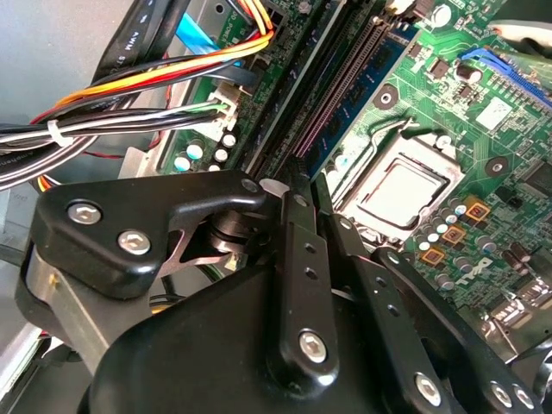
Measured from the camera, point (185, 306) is seven centimetres away.
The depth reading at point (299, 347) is seven centimetres.
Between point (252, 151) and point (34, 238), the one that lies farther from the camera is point (252, 151).
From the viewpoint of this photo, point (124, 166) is nineteen centimetres away.
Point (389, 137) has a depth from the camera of seventeen centimetres.
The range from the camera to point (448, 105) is sixteen centimetres.
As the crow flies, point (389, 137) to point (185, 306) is fourteen centimetres.
